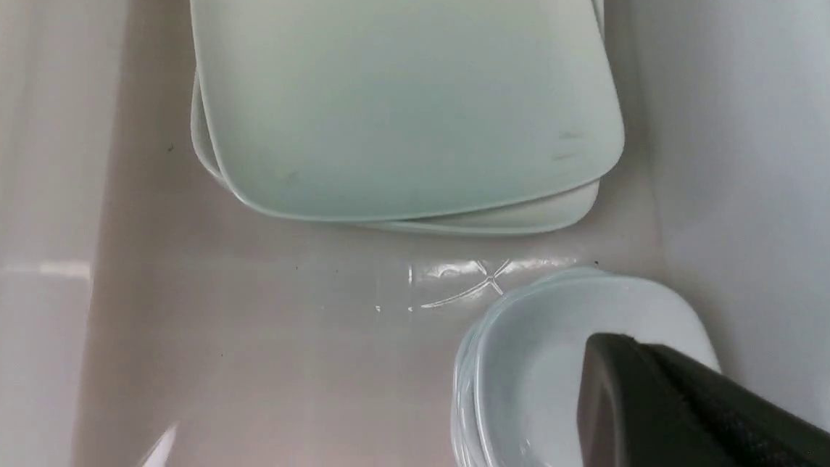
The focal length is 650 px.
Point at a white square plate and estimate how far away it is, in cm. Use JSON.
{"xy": [400, 75], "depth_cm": 40.0}
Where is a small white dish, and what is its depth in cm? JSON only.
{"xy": [536, 379], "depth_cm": 33.5}
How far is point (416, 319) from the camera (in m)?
0.376
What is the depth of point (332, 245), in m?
0.383
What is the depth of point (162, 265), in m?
0.366
